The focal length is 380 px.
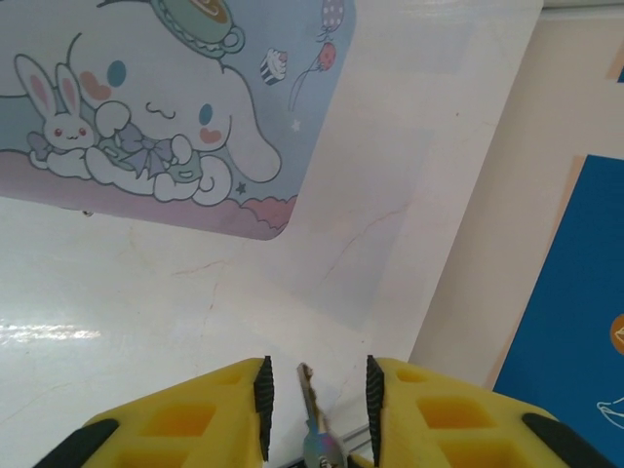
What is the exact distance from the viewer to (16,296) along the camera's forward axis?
0.19m

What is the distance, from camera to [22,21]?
0.10 meters

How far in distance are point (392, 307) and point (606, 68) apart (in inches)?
19.22

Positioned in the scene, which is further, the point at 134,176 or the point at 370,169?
the point at 370,169

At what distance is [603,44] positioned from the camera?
0.58m

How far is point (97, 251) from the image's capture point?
0.21 m

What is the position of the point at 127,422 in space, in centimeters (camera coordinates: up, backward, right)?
(-3.1, -6.3, -3.1)

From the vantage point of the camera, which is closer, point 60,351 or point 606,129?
point 60,351

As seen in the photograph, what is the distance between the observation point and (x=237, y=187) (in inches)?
6.77

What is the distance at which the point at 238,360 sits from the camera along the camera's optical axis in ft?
1.06

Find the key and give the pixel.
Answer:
(310, 400)

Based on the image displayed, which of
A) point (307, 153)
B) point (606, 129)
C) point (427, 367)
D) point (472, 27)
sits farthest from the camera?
point (427, 367)

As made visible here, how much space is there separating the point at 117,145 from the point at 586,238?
63.7 centimetres

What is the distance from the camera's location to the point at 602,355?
52.8 cm

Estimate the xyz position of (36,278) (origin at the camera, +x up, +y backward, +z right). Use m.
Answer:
(-0.023, -0.190, -0.138)

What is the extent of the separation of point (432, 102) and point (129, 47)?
373 millimetres

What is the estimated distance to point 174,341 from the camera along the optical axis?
26.7 cm
